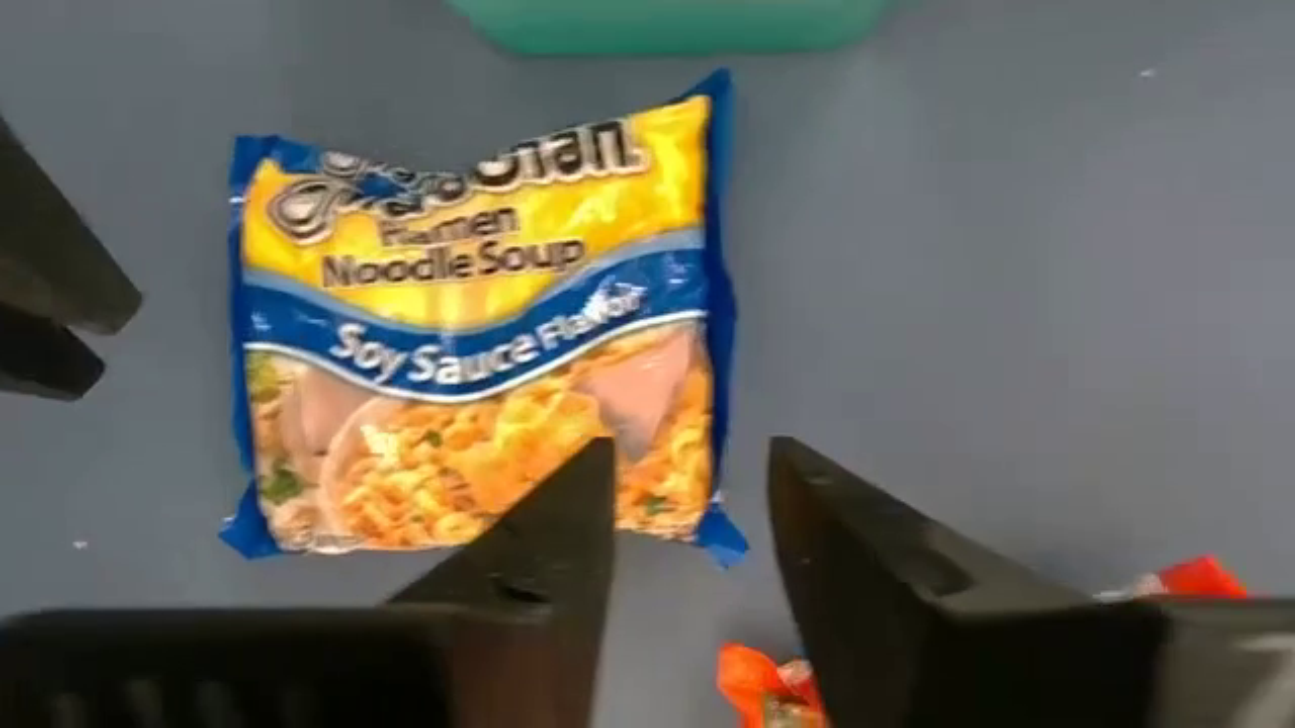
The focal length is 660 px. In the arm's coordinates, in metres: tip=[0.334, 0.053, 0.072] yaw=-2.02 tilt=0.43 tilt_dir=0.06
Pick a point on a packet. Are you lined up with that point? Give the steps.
Packet: at (486, 322)
Going straight down, the gripper lands at: (731, 439)
Error right in the picture ≈ -0.057 m
Error up in the picture ≈ 0.028 m
Picture right, in the arm's axes = (cos(yaw), sin(yaw)) = (cos(-2.02), sin(-2.02)) = (-0.434, -0.901)
Picture up, in the arm's axes = (-sin(yaw), cos(yaw)) = (0.901, -0.434)
Move = error right · picture right + error up · picture up = -0.057 · (-0.434, -0.901) + 0.028 · (0.901, -0.434) = (0.050, 0.039) m
Goal = tip + move = (0.334, 0.053) + (0.050, 0.039) = (0.384, 0.092) m
Length of the move = √(0.050² + 0.039²) = 0.063 m
Lined up (within 0.02 m)? 0.063 ≥ 0.02, so no
